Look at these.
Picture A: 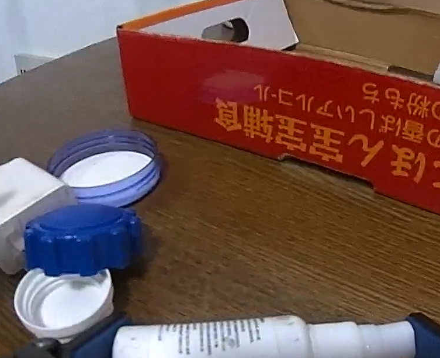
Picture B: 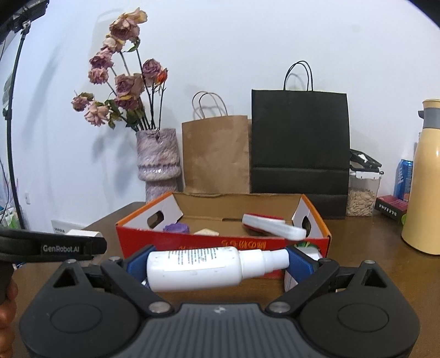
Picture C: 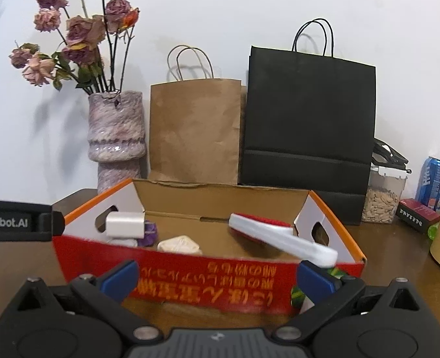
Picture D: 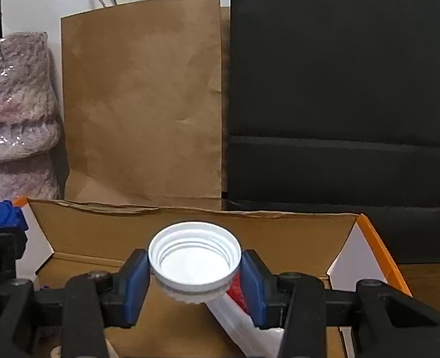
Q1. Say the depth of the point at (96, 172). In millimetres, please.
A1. 423 mm from the camera.

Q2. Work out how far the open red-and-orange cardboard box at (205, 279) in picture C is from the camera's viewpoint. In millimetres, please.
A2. The open red-and-orange cardboard box at (205, 279) in picture C sits about 200 mm away.

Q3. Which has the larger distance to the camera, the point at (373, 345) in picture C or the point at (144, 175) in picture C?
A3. Probably the point at (144, 175) in picture C.

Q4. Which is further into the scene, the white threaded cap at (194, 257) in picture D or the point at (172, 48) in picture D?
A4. The point at (172, 48) in picture D, I'd say.

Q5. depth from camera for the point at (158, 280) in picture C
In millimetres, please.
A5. Maybe 206 mm.

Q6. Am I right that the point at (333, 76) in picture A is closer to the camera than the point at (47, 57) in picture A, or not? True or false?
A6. true

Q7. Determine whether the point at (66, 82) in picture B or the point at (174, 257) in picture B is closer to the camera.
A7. The point at (174, 257) in picture B is closer.

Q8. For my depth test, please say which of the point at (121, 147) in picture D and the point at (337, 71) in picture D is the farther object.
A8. The point at (121, 147) in picture D is more distant.

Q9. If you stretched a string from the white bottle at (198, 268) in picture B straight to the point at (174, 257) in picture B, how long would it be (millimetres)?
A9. Close to 15 mm.

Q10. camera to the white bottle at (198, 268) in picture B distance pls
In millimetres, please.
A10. Looks like 107 mm.

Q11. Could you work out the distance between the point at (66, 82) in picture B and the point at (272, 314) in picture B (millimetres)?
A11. Around 1166 mm, point to point.

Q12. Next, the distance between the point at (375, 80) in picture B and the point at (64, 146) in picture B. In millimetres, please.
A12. That's roughly 1308 mm.

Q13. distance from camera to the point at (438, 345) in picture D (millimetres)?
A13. About 57 mm from the camera.

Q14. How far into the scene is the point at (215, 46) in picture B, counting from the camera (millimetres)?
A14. Maybe 518 mm.

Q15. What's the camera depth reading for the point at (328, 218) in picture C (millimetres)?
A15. About 295 mm.

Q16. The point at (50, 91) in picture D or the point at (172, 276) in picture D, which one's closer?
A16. The point at (172, 276) in picture D is nearer.

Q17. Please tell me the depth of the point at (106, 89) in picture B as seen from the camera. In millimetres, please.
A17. 638 mm, roughly.

